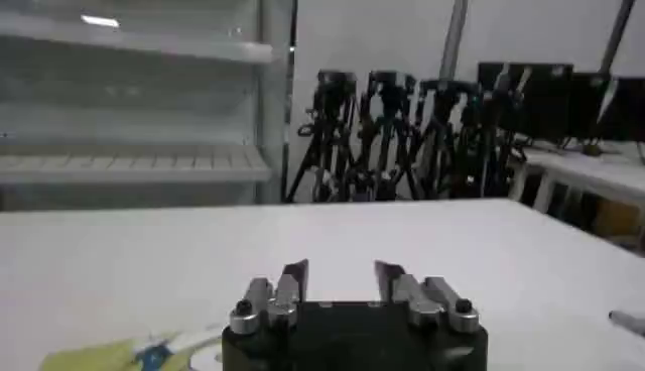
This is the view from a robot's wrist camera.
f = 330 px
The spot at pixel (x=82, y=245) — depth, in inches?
17.2
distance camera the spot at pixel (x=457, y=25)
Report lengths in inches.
70.4
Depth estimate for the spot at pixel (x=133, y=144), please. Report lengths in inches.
46.7
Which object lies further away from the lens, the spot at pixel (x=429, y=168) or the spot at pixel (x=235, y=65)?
spot at pixel (x=429, y=168)
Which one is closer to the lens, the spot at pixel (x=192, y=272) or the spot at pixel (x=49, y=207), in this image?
spot at pixel (x=192, y=272)
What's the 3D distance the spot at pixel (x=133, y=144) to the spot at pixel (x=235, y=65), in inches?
18.7
